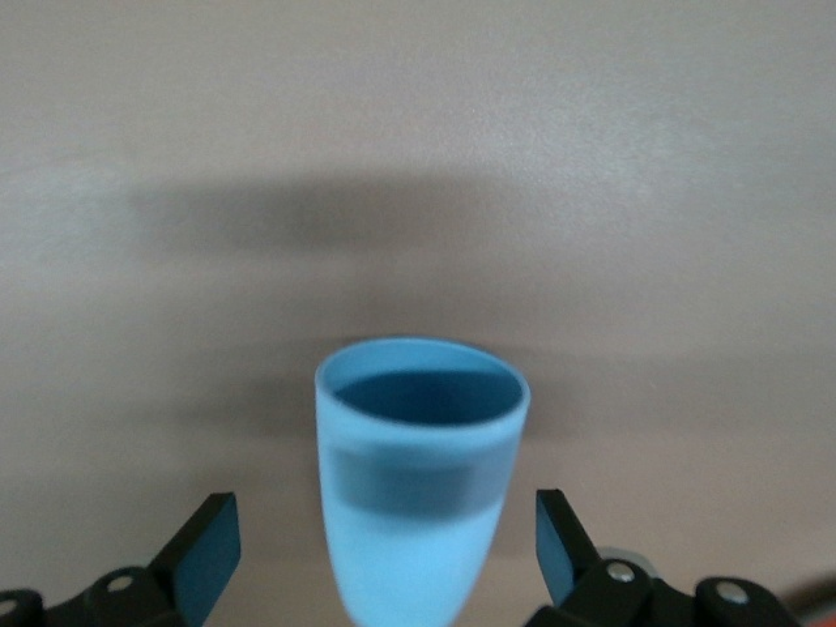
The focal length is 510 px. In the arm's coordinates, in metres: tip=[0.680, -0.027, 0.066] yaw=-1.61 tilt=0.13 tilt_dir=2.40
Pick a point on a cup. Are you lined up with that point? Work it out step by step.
Cup: at (422, 414)
Going straight down, the gripper lands at: (387, 499)
Gap right in the picture ≈ 0.007 m
Gap up in the picture ≈ 0.004 m
Picture right, in the arm's axes = (cos(yaw), sin(yaw)) = (cos(-1.61), sin(-1.61)) = (-0.039, -0.999)
Picture up, in the arm's axes = (-sin(yaw), cos(yaw)) = (0.999, -0.039)
Move = gap right × picture right + gap up × picture up = 0.007 × (-0.039, -0.999) + 0.004 × (0.999, -0.039) = (0.004, -0.007) m
Goal = tip + move = (0.680, -0.027) + (0.004, -0.007) = (0.684, -0.034) m
Distance to move = √(0.004² + (-0.007)²) = 0.008 m
Lined up (within 0.02 m)? 0.008 < 0.02, so yes
